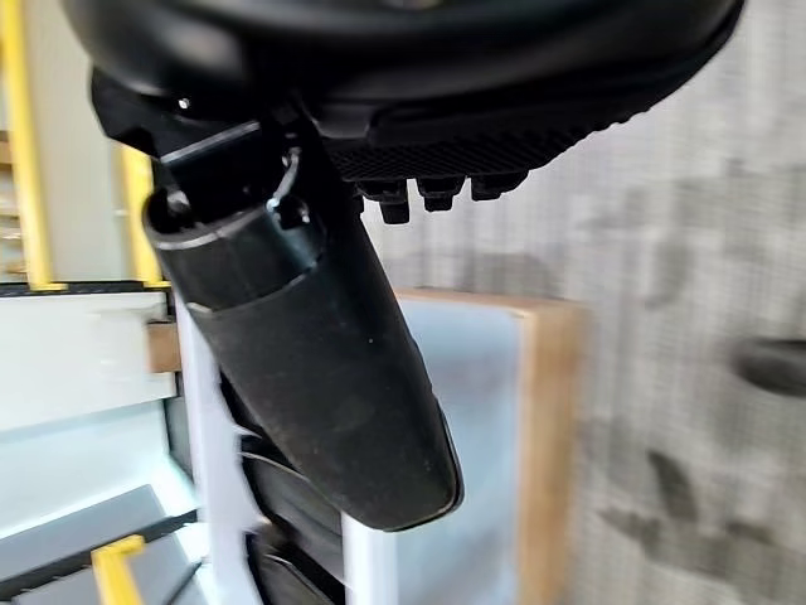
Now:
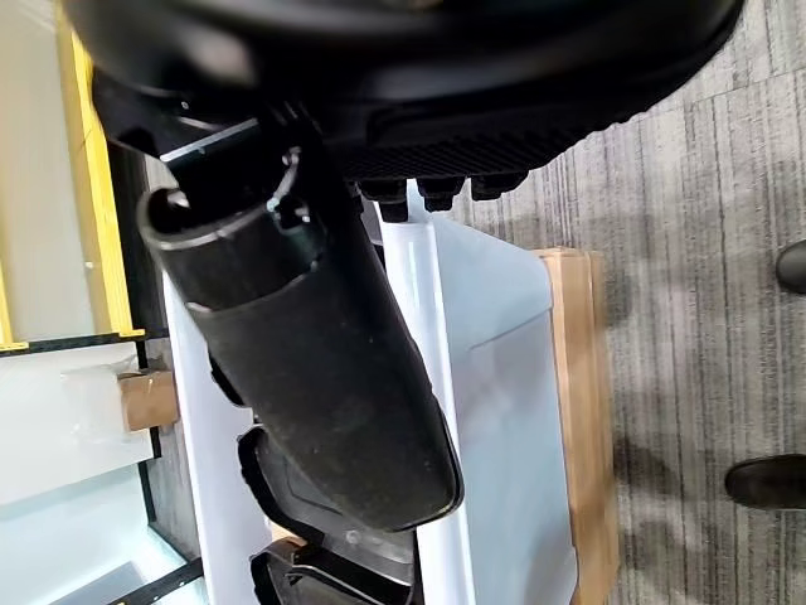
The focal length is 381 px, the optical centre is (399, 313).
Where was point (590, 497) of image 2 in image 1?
[540, 509]
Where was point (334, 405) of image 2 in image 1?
on the gripper
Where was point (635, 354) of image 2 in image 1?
[604, 391]
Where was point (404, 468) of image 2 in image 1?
on the gripper
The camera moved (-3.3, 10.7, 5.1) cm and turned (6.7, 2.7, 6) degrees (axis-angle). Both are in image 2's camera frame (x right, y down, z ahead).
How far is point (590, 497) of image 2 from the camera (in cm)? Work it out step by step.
Match in image 1: (540, 509)
Lens distortion: small
Corrected for the turn = (540, 509) rotated by (-6.7, -2.7, -6) degrees = (552, 549)
Disparity in y = 549 − 497 = 52 px
Pixels from centre = 549 − 313 = 236 px
Depth = (focal length × move down − pixels from centre × move ahead) / disparity = (381 × 10.7 − 236 × 5.1) / 52 = (4076.7 − 1203.6) / 52 = 2873.1 / 52 = 55.3 cm
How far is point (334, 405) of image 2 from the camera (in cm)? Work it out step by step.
Match in image 1: it moves with the camera, so can't triangulate
Estimated depth ≈ 7.7 cm
